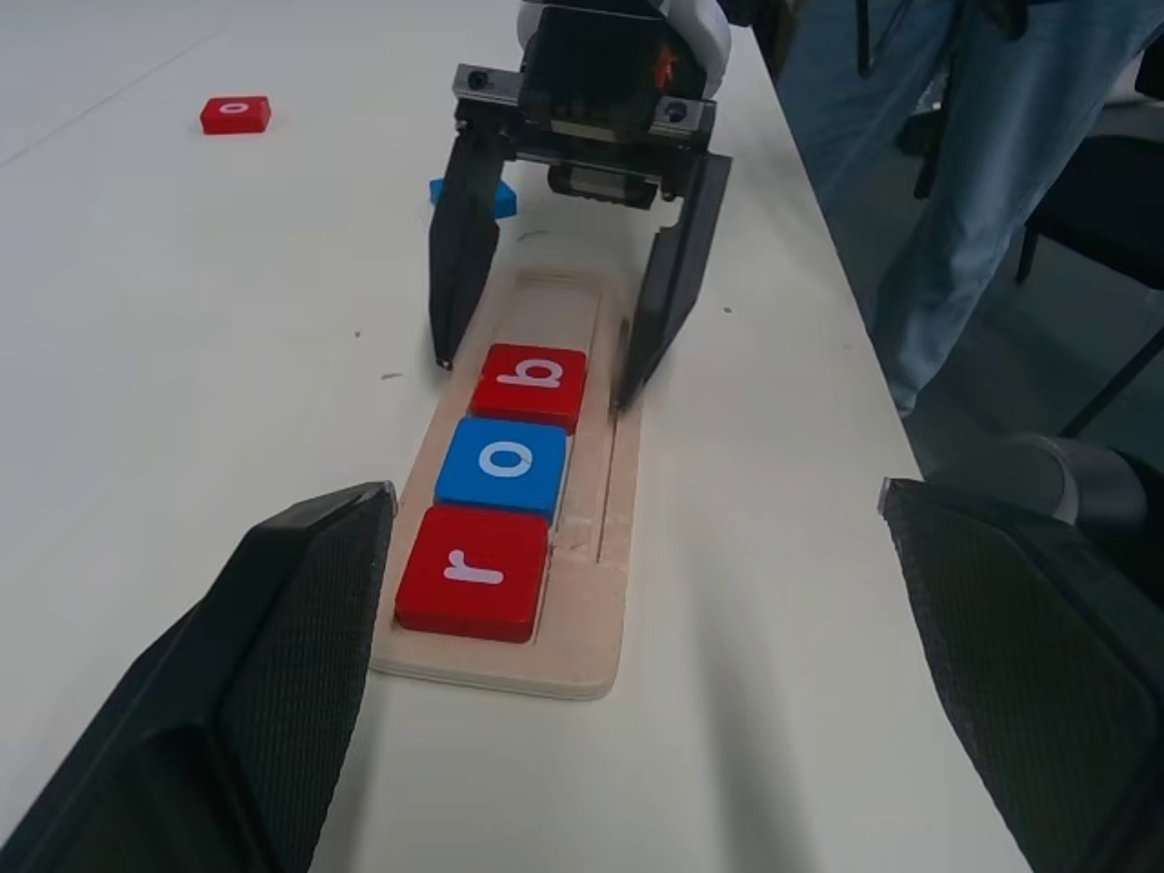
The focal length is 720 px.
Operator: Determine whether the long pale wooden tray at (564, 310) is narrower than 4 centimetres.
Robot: No.
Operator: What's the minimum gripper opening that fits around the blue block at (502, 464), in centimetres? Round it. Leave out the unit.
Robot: 3
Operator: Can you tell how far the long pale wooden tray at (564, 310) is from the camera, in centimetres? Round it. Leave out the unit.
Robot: 26
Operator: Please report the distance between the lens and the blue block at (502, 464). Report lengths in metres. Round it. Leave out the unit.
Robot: 0.19
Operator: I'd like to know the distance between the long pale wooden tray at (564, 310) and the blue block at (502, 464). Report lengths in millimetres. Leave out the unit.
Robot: 90
